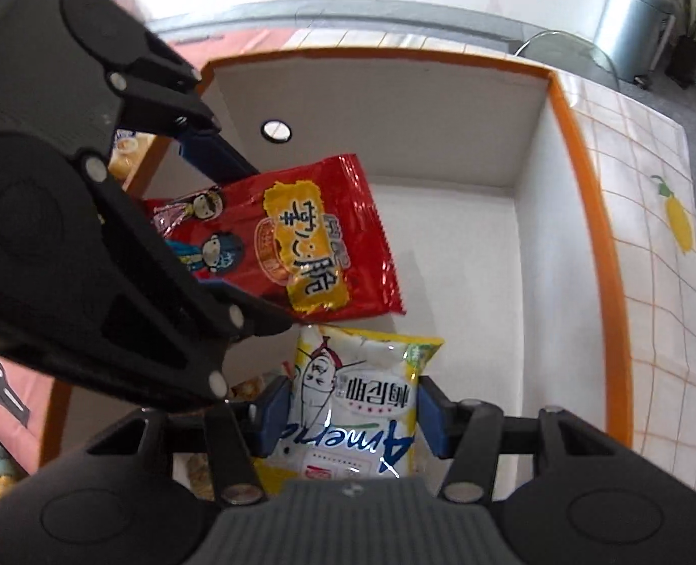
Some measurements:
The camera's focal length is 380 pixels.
Input: What's the range from the camera to the spot at pixel column 57, row 167? In cm, please. Just the number.
Output: 7.3
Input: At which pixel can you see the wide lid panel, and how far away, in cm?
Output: Not in this picture
Input: Tell me if the red packet located at column 308, row 243 is beyond 30 cm from the camera. True or false?
Output: False
Input: how far away is the spot at pixel column 185, row 349 from the box located at column 611, row 269
In cm, please. Just the number.
Output: 15.0
Input: If you measured from the camera, would the spot at pixel column 521, row 149 or the spot at pixel column 286, row 256 be closer?
Output: spot at pixel column 286, row 256
